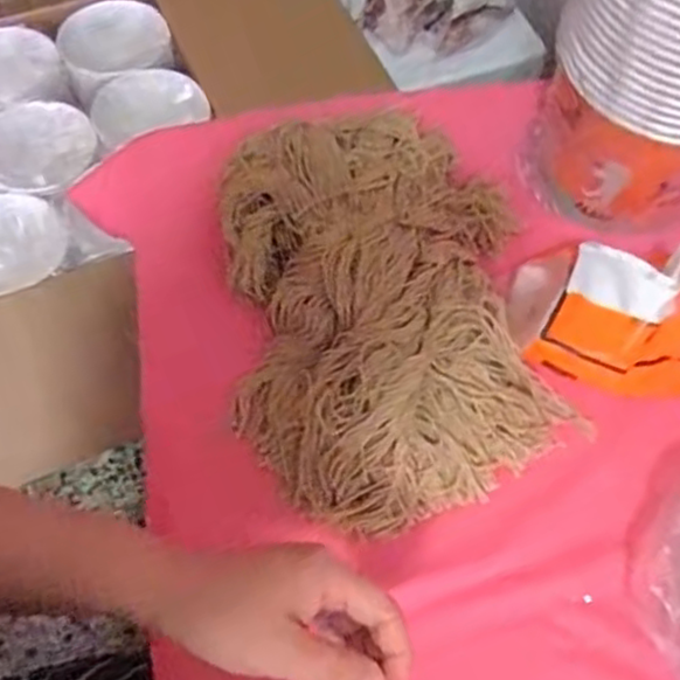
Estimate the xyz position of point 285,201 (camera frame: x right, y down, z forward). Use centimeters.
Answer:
(-4.1, -10.3, 59.6)

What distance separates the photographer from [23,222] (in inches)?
39.44

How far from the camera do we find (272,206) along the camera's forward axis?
23.44 inches

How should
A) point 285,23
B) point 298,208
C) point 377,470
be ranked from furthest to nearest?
point 285,23
point 298,208
point 377,470

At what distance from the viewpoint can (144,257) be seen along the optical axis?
0.696m

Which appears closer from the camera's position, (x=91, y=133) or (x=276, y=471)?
(x=276, y=471)

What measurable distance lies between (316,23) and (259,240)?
799 mm

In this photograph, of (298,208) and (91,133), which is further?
(91,133)

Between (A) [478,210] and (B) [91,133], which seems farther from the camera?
(B) [91,133]

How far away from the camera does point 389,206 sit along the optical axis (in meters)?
0.575

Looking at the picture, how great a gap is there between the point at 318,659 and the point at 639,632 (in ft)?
0.884

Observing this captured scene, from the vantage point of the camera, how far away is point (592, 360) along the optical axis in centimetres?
56.6

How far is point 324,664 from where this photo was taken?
1.183 ft

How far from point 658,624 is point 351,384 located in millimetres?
251

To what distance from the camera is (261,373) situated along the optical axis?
23.43 inches

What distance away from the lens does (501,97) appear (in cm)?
72.4

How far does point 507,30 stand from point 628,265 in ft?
2.174

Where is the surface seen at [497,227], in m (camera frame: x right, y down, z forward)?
(0.130, -0.093, 0.664)

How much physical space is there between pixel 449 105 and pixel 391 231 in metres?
0.222

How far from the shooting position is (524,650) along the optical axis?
51.6 cm

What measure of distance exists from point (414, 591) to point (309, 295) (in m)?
0.219

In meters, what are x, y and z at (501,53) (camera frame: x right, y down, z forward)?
(0.221, -0.392, 1.097)

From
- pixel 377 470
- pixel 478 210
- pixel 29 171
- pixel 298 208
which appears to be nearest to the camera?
pixel 377 470
